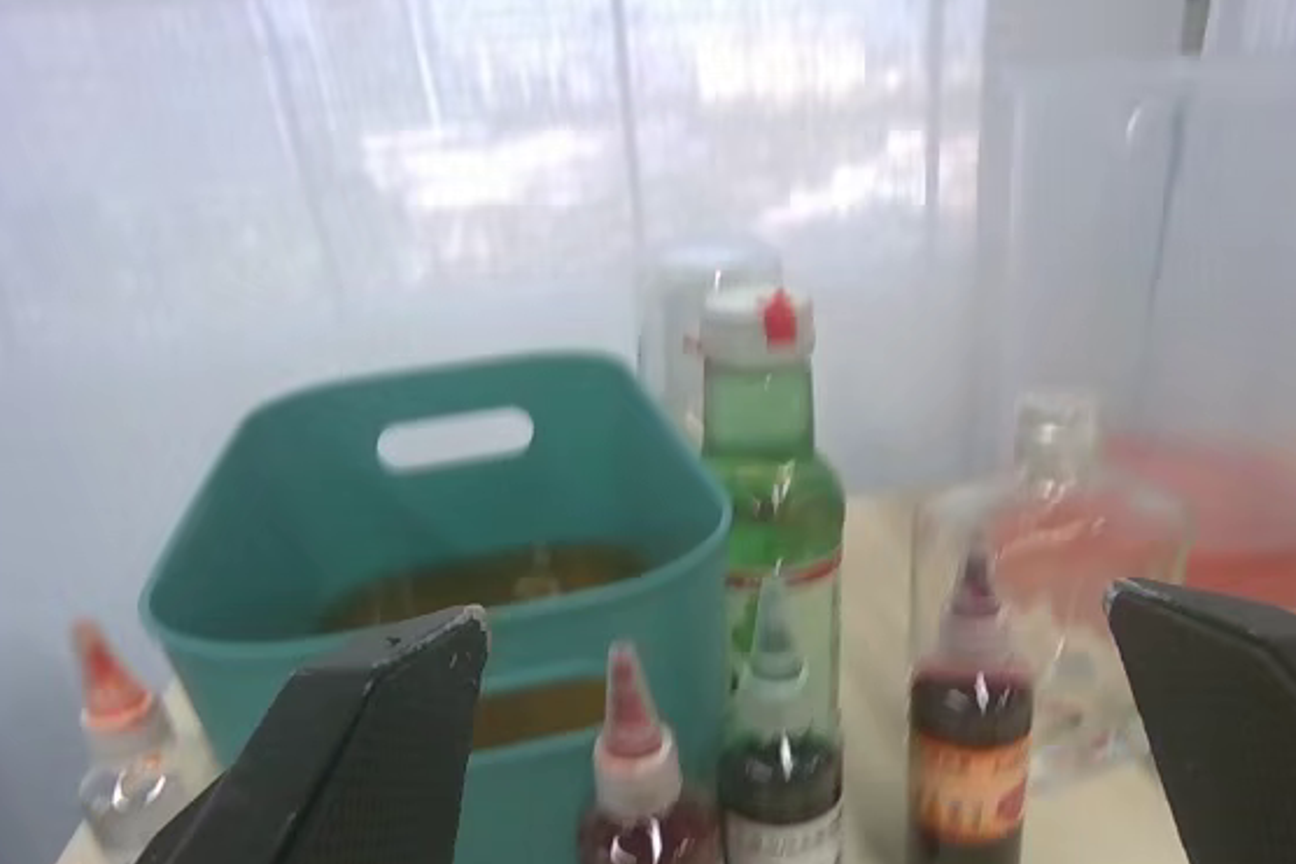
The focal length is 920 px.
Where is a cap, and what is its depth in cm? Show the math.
Position in the image: (754, 324)
Opposite edges: (700, 326), (812, 326)
Size in pixels = 812 - 700 = 112 px
Actual size ~ 3.8 cm
Depth = focal length * actual size / size in pixels = 920 * 3.8 / 112 = 31.2 cm
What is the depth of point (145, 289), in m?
0.64
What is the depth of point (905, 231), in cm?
71.2
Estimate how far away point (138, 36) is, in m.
0.58
